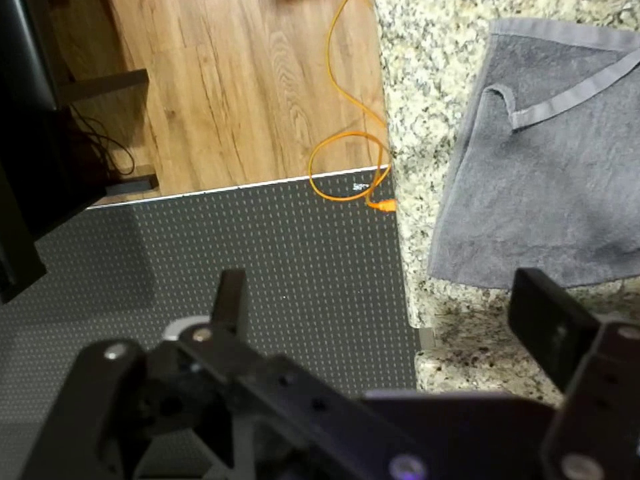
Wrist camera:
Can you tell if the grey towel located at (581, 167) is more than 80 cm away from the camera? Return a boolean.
False

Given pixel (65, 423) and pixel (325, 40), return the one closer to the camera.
Pixel (65, 423).

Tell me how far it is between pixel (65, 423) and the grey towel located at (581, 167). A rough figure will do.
~58 cm.

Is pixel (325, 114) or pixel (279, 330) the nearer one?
Pixel (325, 114).

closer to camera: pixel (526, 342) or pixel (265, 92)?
Pixel (526, 342).

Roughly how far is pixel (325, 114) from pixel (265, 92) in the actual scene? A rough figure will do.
~19 cm.

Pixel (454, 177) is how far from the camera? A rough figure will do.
~60 cm.

